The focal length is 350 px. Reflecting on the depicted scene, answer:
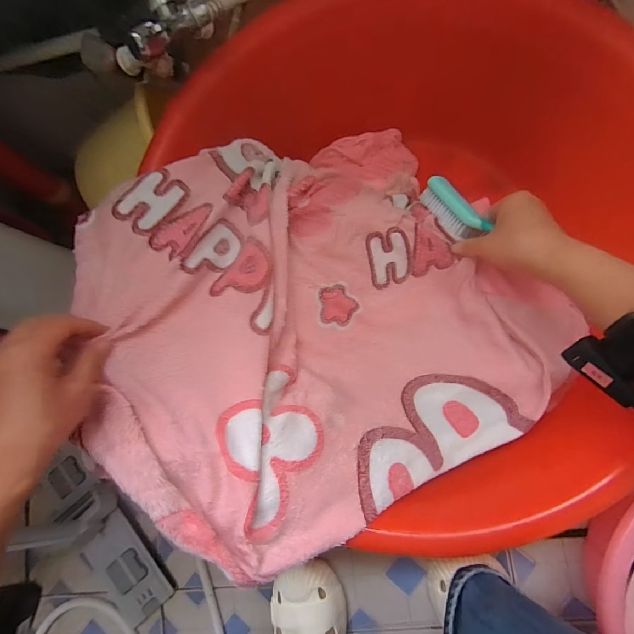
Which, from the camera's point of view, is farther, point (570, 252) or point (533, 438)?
point (533, 438)

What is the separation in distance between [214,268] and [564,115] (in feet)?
1.506

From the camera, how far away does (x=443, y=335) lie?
464 mm

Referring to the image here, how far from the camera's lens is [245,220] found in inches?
17.72

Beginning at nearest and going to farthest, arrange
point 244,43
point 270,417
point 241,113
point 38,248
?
point 270,417
point 244,43
point 241,113
point 38,248

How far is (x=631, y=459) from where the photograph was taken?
325 millimetres

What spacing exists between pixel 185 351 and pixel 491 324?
365mm

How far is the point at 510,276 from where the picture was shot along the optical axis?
0.434m

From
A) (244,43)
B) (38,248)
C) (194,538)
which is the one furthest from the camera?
(38,248)

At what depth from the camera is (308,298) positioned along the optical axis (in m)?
0.452

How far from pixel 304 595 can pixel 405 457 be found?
0.268 meters

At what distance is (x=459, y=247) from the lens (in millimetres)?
446

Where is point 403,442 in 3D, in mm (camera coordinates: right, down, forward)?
(101, 148, 398)

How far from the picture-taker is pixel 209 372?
0.376 metres

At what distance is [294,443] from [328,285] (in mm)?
202

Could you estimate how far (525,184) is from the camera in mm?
520

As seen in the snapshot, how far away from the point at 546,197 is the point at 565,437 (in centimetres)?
32.2

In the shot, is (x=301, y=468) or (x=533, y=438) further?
(x=533, y=438)

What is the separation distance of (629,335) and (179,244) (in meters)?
0.437

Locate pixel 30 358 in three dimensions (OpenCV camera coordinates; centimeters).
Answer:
(-22.6, 3.5, 28.1)

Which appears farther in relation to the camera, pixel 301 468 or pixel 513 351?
pixel 513 351

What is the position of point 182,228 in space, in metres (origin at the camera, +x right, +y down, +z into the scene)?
(-0.153, -0.099, 0.419)

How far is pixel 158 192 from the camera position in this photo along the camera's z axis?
41.9 cm
